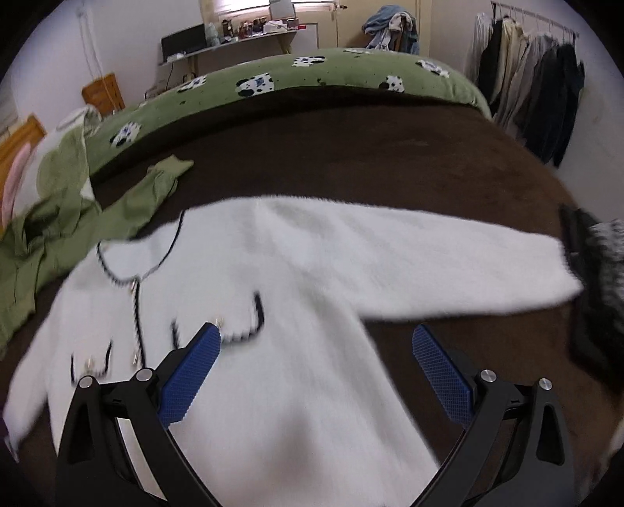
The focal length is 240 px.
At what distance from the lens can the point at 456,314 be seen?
218 mm

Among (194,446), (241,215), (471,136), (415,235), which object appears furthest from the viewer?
(471,136)

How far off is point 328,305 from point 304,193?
19.7 centimetres

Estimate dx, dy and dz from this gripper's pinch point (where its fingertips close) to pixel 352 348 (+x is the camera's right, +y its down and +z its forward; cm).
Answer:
(3.4, 4.3, 6.8)

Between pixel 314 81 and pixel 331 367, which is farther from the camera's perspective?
pixel 314 81

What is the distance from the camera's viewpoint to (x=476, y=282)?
0.235 metres

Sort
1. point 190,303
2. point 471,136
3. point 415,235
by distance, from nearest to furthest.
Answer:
point 190,303 → point 415,235 → point 471,136

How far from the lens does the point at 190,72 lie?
3.829 ft

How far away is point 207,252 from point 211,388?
16.8 cm

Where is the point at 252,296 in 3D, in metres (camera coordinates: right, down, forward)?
(-0.064, 0.038, 0.242)

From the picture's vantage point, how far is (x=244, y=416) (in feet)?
0.561

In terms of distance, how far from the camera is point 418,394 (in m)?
0.179

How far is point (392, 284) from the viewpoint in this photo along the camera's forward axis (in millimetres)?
242

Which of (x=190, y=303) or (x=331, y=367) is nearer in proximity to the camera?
(x=331, y=367)

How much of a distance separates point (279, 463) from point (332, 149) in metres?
0.481

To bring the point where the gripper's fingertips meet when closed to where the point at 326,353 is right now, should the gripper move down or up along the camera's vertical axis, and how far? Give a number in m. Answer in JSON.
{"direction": "down", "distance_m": 0.049}

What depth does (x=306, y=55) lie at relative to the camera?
545mm

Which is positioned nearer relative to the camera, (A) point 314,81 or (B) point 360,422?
(B) point 360,422

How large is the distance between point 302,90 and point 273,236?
447 mm

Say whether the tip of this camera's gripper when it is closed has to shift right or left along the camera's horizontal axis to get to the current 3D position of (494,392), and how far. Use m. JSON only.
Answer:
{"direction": "right", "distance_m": 0.059}

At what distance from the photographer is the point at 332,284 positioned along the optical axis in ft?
0.789

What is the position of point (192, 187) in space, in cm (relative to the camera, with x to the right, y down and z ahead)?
(-22.8, -13.6, 39.7)

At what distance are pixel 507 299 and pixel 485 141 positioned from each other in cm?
48.0

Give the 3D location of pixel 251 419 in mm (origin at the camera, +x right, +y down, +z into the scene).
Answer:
(-54, 138, 169)

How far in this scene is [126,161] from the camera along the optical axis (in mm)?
481

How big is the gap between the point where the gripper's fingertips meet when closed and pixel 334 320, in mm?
89

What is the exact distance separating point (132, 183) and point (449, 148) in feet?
2.472
